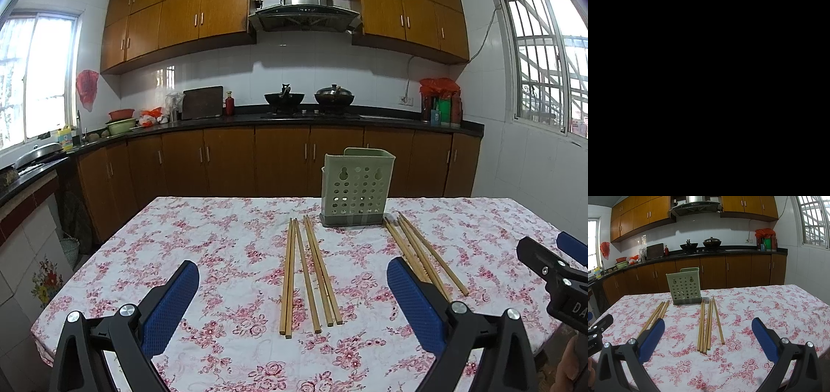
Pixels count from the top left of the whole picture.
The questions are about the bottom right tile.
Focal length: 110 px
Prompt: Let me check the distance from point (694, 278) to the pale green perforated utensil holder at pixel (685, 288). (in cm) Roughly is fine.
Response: 6 centimeters.

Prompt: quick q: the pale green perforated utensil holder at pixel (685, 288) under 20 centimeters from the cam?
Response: No.

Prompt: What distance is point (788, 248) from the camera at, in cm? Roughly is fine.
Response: 133 centimeters.

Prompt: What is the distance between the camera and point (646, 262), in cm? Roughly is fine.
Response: 154 centimeters.

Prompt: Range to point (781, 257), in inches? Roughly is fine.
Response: 57 inches.

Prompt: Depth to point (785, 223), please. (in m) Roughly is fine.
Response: 1.18 meters.

